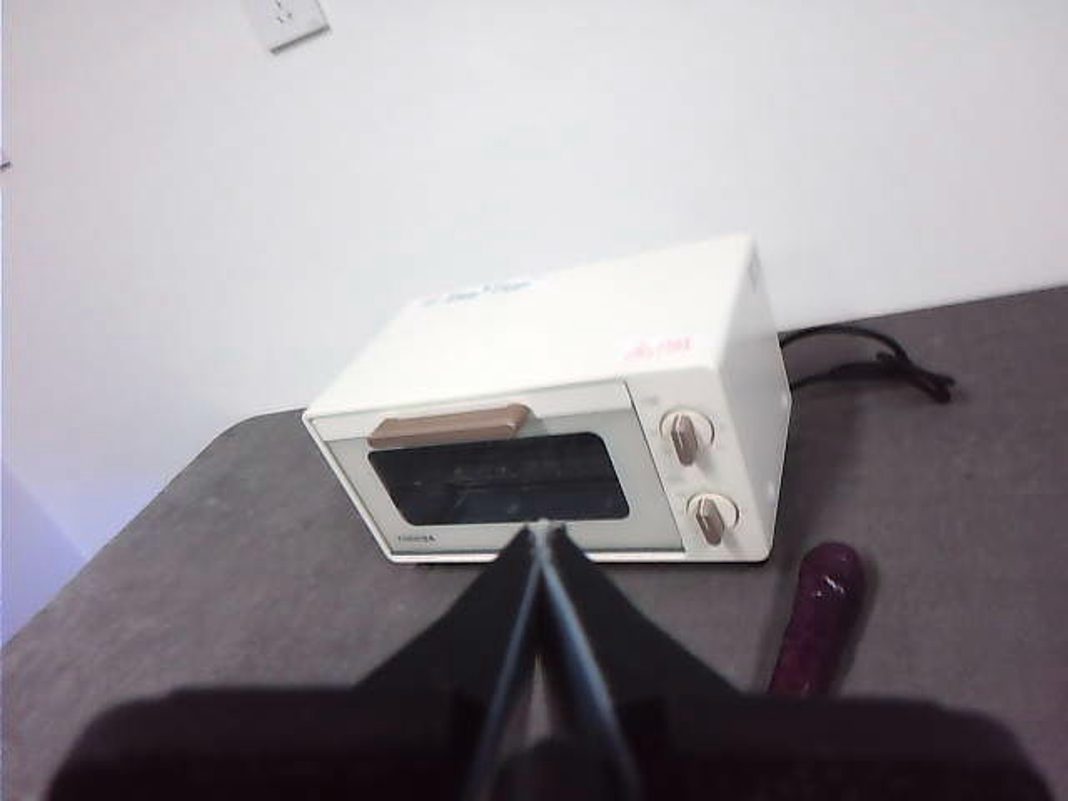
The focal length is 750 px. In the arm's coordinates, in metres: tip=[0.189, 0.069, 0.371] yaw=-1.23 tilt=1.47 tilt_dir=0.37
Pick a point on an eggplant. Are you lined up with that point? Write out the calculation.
Eggplant: at (820, 626)
Where the gripper would land, going straight down: below the image
Gap right in the image ≈ 0.092 m
Gap up in the image ≈ 0.263 m
Image right, in the arm's axes = (cos(yaw), sin(yaw)) = (cos(-1.23), sin(-1.23)) = (0.334, -0.942)
Image up, in the arm's axes = (-sin(yaw), cos(yaw)) = (0.942, 0.334)
Move = gap right × image right + gap up × image up = 0.092 × (0.334, -0.942) + 0.263 × (0.942, 0.334) = (0.278, 0.001) m
New position = tip + move = (0.189, 0.069) + (0.278, 0.001) = (0.467, 0.070) m
Length of the move = √(0.278² + 0.001²) = 0.278 m
Lined up (within 0.02 m)? 0.278 ≥ 0.02, so no
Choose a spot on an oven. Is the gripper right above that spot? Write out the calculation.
Oven: at (551, 436)
Where the gripper would land, going straight down: below the image
Gap right in the image ≈ -0.054 m
Gap up in the image ≈ 0.382 m
Image right, in the arm's axes = (cos(yaw), sin(yaw)) = (cos(-1.23), sin(-1.23)) = (0.334, -0.942)
Image up, in the arm's axes = (-sin(yaw), cos(yaw)) = (0.942, 0.334)
Move = gap right × image right + gap up × image up = -0.054 × (0.334, -0.942) + 0.382 × (0.942, 0.334) = (0.342, 0.178) m
New position = tip + move = (0.189, 0.069) + (0.342, 0.178) = (0.531, 0.247) m
Length of the move = √(0.342² + 0.178²) = 0.386 m
Lined up (within 0.02 m)? 0.386 ≥ 0.02, so no
